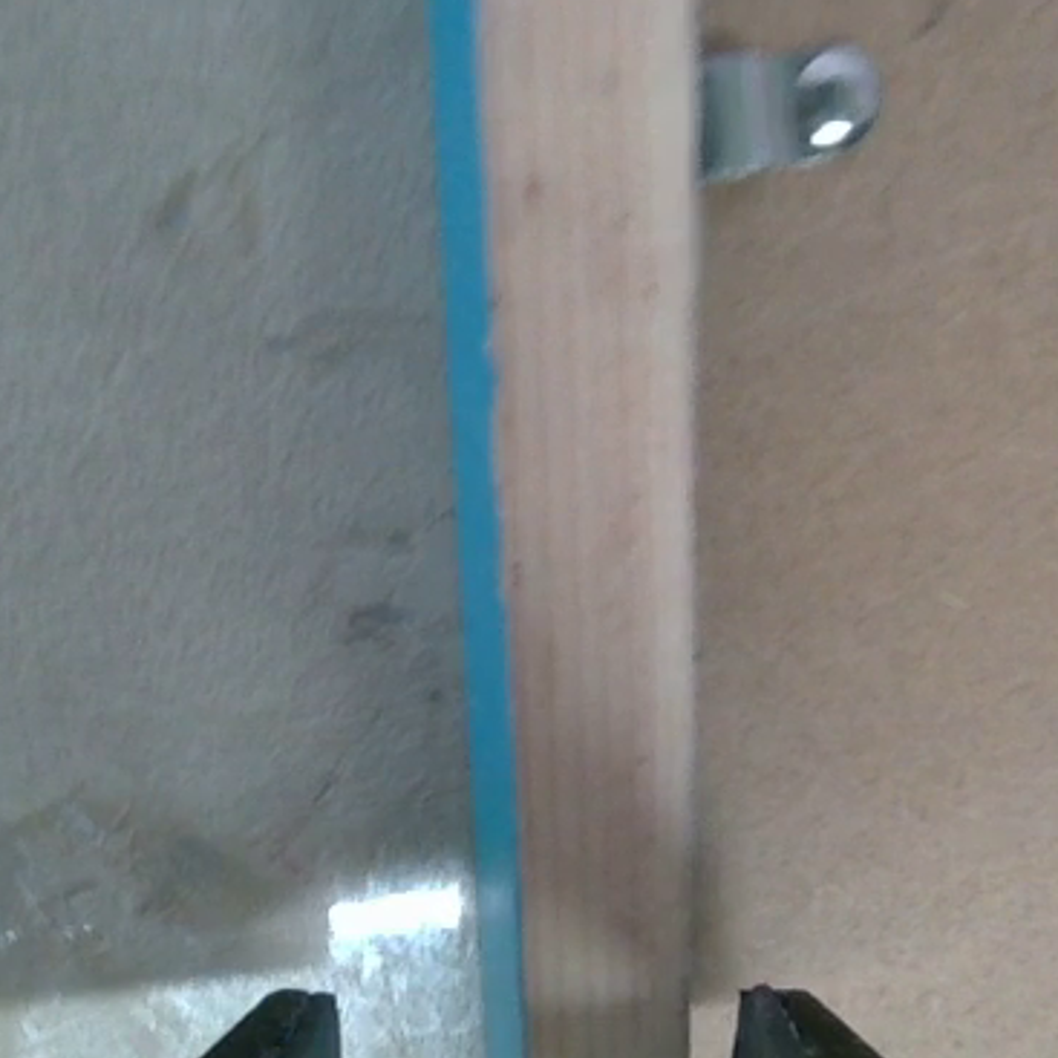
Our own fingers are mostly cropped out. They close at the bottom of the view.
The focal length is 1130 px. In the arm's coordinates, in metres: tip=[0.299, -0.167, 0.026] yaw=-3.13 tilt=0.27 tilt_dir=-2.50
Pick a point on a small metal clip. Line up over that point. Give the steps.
Small metal clip: at (774, 110)
Where the gripper would land: (541, 1053)
Error right in the picture ≈ 0.019 m
Error up in the picture ≈ 0.074 m
Picture right, in the arm's axes = (cos(yaw), sin(yaw)) = (cos(-3.13), sin(-3.13)) = (-1.000, -0.012)
Picture up, in the arm's axes = (-sin(yaw), cos(yaw)) = (0.012, -1.000)
Move = error right × picture right + error up × picture up = 0.019 × (-1.000, -0.012) + 0.074 × (0.012, -1.000) = (-0.018, -0.074) m
Goal = tip + move = (0.299, -0.167) + (-0.018, -0.074) = (0.281, -0.241) m
Length of the move = √((-0.018)² + (-0.074)²) = 0.076 m
Lined up before moving (within 0.02 m)? 0.076 ≥ 0.02, so no
